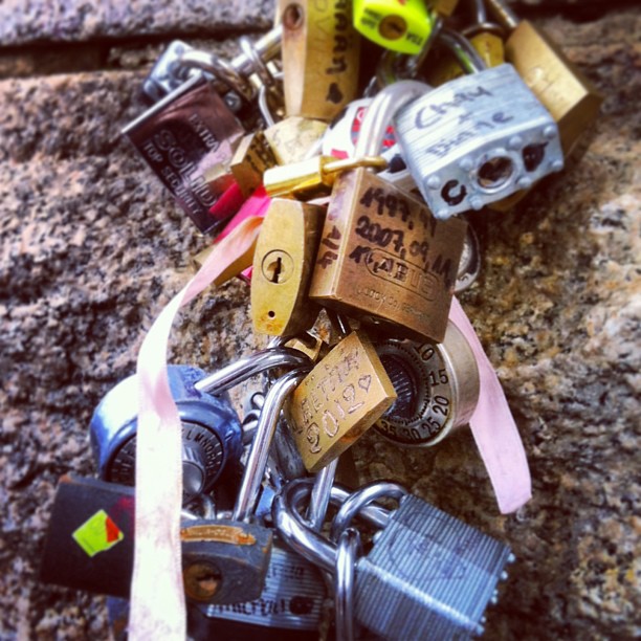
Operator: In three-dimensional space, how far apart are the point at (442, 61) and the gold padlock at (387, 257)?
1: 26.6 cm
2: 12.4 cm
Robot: 2
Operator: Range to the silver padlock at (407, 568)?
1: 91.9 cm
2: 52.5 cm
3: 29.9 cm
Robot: 3
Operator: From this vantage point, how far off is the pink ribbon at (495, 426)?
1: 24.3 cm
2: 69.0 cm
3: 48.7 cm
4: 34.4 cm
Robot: 4
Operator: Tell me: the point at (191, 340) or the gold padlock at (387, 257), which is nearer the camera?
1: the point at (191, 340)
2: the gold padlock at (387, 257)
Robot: 2
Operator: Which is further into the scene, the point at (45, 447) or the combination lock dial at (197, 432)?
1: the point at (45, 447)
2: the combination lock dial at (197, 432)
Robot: 1
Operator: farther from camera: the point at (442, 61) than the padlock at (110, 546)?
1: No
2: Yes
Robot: 2
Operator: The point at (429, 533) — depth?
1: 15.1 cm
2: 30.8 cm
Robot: 2
